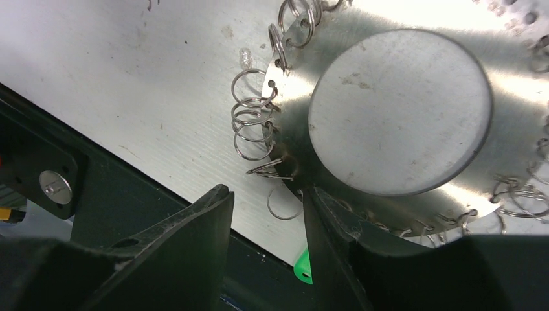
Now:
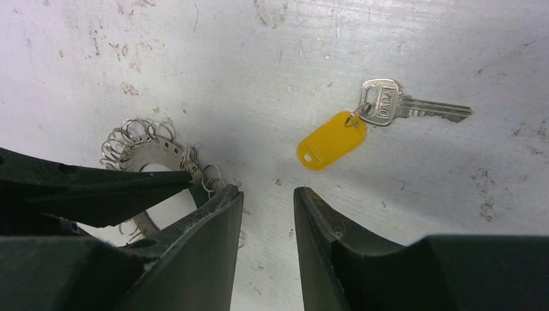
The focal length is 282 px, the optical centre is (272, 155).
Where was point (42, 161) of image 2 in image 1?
moved
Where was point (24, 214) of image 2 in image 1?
moved
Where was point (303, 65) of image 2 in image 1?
out of view
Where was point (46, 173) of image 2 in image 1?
moved
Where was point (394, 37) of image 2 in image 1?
out of view
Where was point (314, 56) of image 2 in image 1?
out of view
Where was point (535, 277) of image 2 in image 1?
on the gripper
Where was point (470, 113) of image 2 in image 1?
out of view
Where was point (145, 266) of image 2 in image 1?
on the gripper
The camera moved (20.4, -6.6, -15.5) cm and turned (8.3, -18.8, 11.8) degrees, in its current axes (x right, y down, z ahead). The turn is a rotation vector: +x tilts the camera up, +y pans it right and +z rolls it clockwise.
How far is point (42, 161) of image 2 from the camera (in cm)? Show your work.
In image 1: it moved, so can't triangulate
Depth by eye ≈ 15.2 cm
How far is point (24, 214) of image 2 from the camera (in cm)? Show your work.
In image 1: it moved, so can't triangulate
Depth by eye ≈ 14.8 cm
